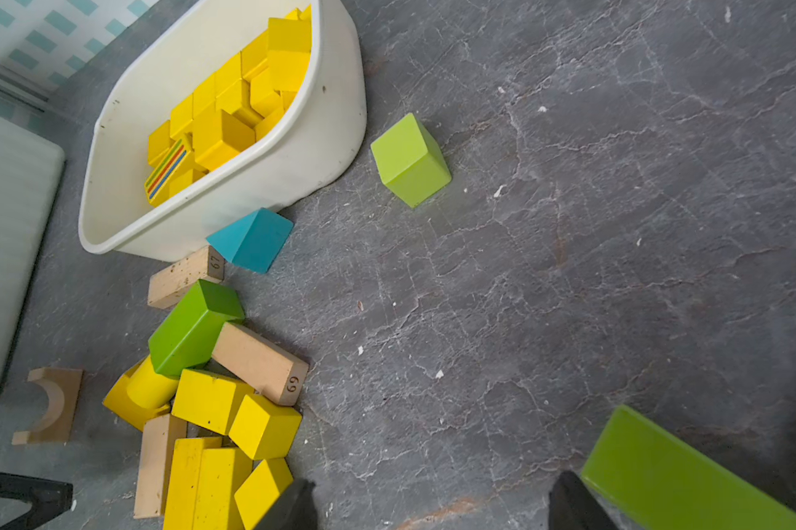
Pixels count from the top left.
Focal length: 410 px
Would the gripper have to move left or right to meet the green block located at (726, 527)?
Right
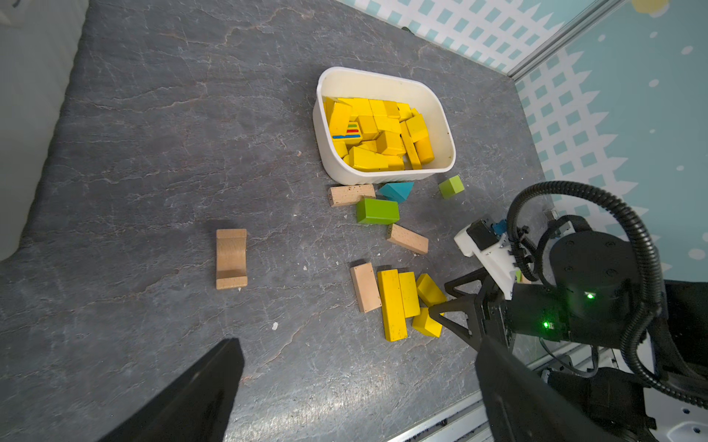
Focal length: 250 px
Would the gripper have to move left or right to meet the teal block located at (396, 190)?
Right
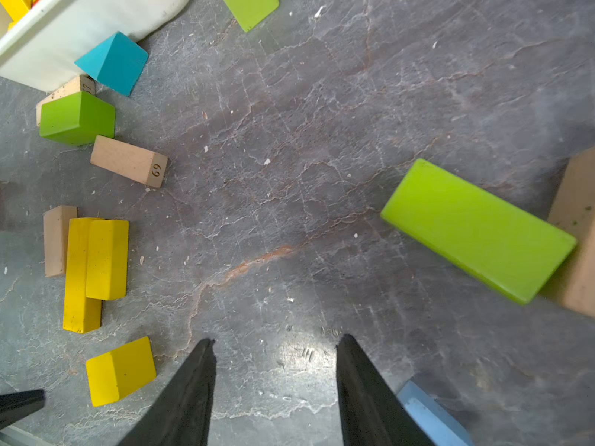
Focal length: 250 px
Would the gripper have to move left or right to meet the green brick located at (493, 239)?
Right
